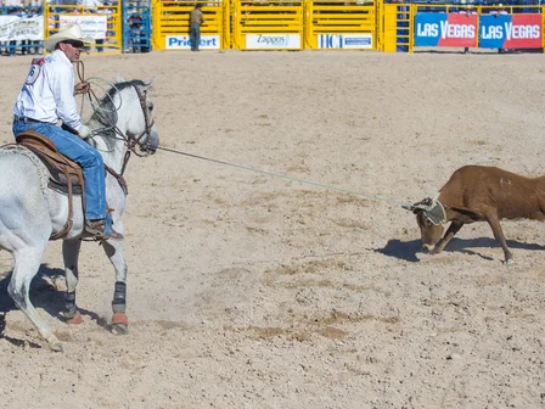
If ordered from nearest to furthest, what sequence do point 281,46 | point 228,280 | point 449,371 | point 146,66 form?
point 449,371
point 228,280
point 146,66
point 281,46

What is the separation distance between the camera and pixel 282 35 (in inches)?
1008

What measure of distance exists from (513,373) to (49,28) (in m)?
21.8

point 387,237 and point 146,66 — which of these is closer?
point 387,237

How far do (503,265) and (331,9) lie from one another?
57.3ft

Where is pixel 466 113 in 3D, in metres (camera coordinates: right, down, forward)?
(3.51, -1.64, 16.94)

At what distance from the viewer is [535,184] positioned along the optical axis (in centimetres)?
987

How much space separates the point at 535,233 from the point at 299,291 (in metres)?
3.48

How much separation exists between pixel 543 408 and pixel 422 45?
69.5 ft

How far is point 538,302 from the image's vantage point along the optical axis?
8.34m

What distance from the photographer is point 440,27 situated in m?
26.6

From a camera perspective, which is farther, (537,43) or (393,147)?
(537,43)

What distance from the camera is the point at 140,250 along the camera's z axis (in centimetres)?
1047

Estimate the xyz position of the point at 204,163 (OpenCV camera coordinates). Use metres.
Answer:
(-1.02, -0.62, 14.13)

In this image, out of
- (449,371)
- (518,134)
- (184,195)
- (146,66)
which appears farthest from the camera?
(146,66)

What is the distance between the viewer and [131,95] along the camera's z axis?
8525 millimetres

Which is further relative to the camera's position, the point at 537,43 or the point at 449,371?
the point at 537,43

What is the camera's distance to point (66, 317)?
8308 mm

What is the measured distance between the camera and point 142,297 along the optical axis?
8.97 m

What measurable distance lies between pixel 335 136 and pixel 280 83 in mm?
3947

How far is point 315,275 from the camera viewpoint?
373 inches

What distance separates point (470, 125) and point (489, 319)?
8661 millimetres

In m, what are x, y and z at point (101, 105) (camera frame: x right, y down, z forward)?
(-1.55, -0.90, 8.41)
